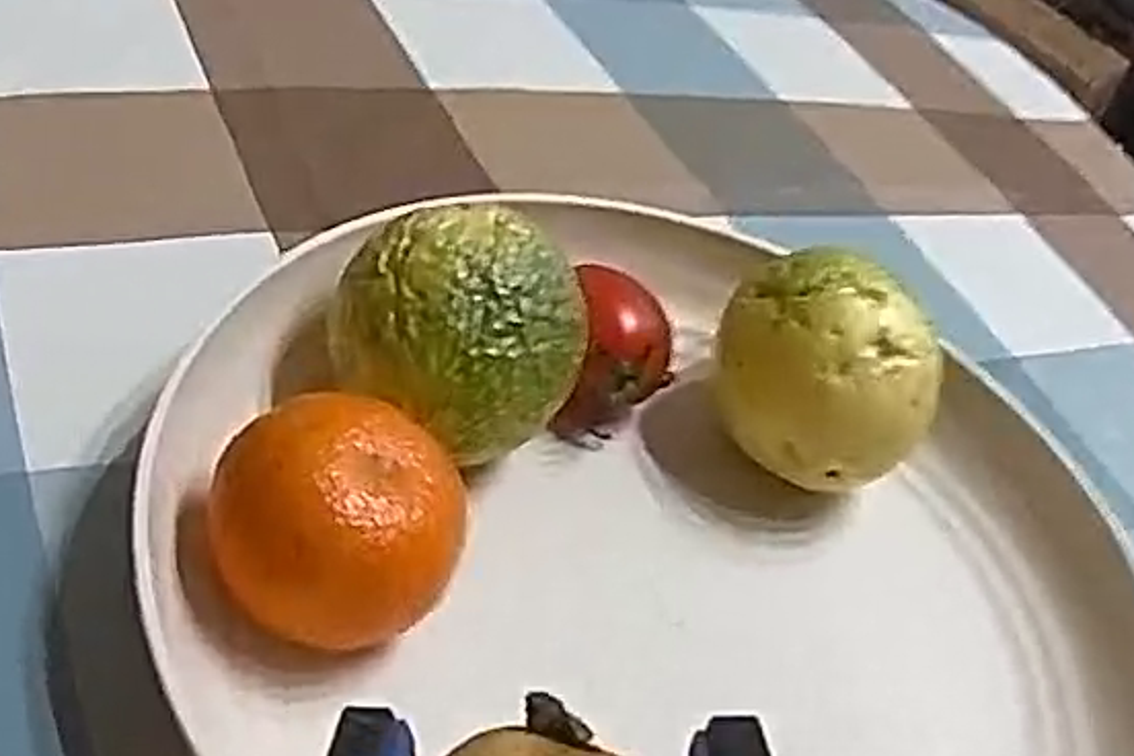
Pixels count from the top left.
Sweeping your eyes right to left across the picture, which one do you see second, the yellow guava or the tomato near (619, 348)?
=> the tomato
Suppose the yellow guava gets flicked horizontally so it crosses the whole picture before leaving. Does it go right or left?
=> left
